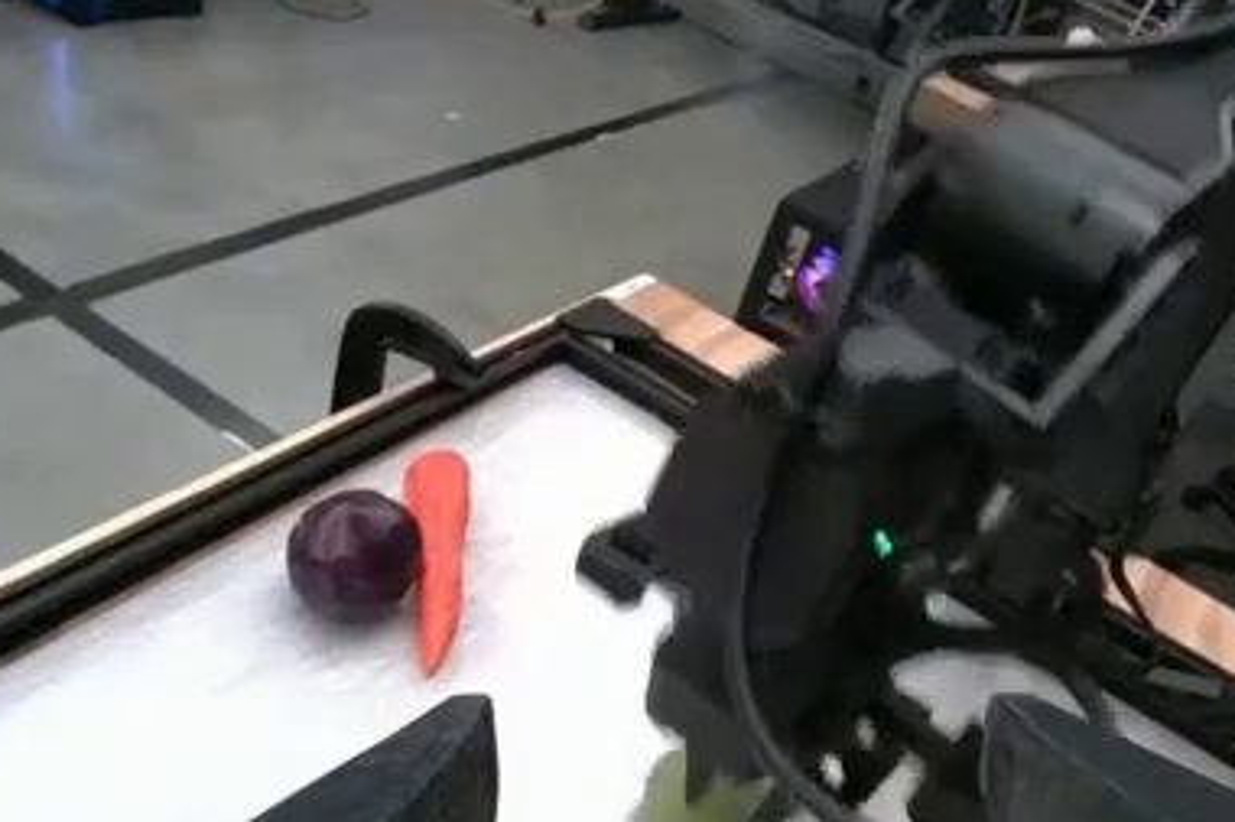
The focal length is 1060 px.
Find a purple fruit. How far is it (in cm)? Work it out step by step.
Pixel: (355, 544)
Opposite edges: (287, 557), (420, 557)
Span in pixels = 420 - 287 = 133 px
Physical span ≈ 6.5 cm
Depth = focal length × physical span / span in pixels = 1060 × 6.5 / 133 = 51.8 cm
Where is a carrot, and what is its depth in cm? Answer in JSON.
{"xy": [433, 479], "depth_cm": 60.1}
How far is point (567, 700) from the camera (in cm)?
54.8
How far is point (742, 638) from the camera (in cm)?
28.1
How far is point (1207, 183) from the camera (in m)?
0.27
